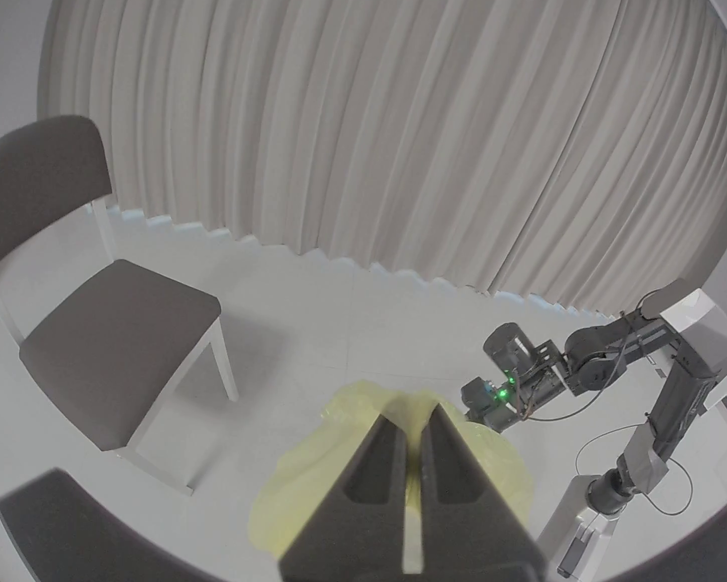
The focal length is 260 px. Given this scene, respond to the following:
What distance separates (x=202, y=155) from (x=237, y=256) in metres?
0.578

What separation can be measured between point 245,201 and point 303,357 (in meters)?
0.920

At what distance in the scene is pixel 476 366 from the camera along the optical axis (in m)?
1.168

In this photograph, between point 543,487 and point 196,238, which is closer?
point 543,487

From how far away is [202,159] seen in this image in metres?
1.184

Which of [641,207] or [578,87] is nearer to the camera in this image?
[578,87]

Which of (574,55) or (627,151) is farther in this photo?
(627,151)

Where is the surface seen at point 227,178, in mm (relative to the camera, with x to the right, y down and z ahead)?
(-743, -577, 1261)

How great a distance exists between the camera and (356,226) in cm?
143.7

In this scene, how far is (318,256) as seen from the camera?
5.145 ft

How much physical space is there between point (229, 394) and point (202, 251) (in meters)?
0.911

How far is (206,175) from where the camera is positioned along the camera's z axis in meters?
1.233

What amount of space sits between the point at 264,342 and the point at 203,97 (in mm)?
1211

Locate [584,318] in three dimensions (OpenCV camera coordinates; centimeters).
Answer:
(181.7, 27.4, 169.3)

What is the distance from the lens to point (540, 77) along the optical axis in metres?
0.830

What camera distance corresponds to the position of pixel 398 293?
4.803 ft

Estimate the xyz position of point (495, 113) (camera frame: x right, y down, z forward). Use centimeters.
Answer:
(59.9, -84.0, 95.7)

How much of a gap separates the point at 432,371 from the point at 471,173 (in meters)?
0.981

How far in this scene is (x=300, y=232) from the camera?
142.8 centimetres

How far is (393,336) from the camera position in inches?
47.65

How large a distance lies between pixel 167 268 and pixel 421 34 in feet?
5.355
